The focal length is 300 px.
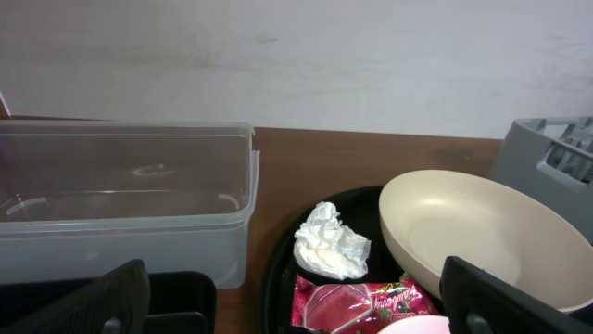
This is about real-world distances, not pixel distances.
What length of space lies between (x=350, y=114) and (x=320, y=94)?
7.8 cm

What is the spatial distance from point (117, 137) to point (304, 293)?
0.285 metres

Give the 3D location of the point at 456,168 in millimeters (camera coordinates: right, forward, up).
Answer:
(278, 531, -2)

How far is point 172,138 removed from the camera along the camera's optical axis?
1.215 feet

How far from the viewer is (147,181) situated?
394 millimetres

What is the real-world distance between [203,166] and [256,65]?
262 mm

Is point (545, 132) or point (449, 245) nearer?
point (449, 245)

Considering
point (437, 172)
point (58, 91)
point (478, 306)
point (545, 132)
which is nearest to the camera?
point (478, 306)

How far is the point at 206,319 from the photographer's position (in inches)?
9.97

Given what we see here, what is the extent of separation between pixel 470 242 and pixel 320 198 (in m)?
0.195

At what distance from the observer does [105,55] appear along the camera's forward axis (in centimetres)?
55.2

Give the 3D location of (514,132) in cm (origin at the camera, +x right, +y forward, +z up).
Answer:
(36.7, 50.9, 6.0)

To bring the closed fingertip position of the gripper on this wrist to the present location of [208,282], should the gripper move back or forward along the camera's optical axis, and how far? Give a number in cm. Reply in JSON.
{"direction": "forward", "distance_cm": 14.4}

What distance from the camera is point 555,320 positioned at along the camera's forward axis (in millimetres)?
58

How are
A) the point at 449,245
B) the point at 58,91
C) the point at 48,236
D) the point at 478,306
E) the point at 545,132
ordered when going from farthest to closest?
the point at 58,91
the point at 545,132
the point at 449,245
the point at 48,236
the point at 478,306

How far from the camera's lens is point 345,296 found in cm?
24.4

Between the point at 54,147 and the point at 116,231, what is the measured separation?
228 millimetres

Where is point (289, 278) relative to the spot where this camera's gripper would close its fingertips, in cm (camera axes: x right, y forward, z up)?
(-0.9, 20.1, -7.6)

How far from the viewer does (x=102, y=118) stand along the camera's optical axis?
24.15 inches

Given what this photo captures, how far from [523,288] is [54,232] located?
41.5cm

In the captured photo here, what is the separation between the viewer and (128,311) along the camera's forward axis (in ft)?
0.274

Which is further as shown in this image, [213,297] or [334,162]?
[334,162]

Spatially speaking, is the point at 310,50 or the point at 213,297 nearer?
the point at 213,297

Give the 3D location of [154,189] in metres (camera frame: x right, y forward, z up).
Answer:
(-0.195, 0.401, -0.030)

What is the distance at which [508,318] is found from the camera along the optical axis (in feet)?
0.217

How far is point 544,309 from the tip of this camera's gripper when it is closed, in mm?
62

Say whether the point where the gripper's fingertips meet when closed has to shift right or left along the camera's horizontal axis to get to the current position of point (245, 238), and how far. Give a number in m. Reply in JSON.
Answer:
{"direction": "left", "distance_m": 0.044}
